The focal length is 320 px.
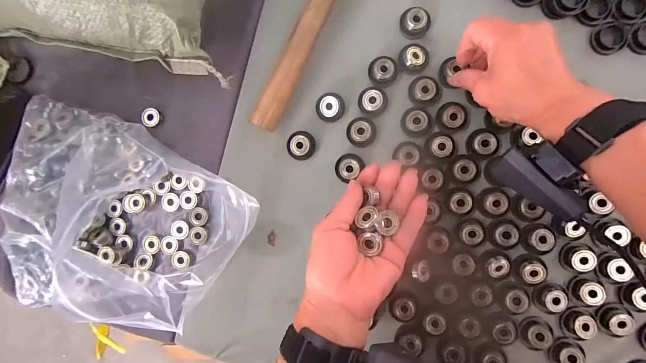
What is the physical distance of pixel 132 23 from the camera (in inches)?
11.94

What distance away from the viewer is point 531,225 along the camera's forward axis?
13.16 inches

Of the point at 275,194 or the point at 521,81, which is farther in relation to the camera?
the point at 275,194

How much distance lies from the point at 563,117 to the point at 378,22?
201 millimetres

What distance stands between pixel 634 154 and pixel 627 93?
0.572 feet

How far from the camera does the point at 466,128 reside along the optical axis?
1.119ft

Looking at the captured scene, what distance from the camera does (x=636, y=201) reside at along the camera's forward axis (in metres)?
0.21

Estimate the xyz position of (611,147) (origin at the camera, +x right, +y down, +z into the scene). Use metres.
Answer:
(0.198, -0.023, 0.221)

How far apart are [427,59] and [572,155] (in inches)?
6.71

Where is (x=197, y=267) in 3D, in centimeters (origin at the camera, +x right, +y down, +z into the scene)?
(-14.7, 10.0, 37.5)

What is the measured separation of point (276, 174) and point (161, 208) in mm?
141

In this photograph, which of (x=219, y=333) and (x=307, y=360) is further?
(x=219, y=333)

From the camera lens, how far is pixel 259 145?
369mm

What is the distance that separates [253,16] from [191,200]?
0.23 metres

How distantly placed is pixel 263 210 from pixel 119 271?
173mm

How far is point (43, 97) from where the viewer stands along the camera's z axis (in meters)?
0.38

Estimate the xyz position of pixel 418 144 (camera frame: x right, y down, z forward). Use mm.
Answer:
(103, -40, 347)

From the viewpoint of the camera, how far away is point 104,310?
302 millimetres

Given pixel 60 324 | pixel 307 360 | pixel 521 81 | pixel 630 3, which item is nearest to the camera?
pixel 307 360

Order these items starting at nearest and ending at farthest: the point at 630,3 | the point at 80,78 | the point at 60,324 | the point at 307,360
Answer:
the point at 307,360, the point at 630,3, the point at 80,78, the point at 60,324

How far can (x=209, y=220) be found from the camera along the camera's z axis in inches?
14.76

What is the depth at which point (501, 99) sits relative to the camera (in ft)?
0.88

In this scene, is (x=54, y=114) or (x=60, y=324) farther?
(x=60, y=324)
